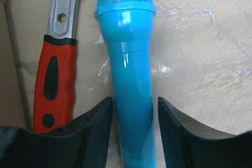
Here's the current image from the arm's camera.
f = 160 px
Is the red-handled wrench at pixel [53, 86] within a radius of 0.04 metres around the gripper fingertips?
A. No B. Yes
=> A
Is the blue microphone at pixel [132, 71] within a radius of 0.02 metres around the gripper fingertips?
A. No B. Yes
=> A
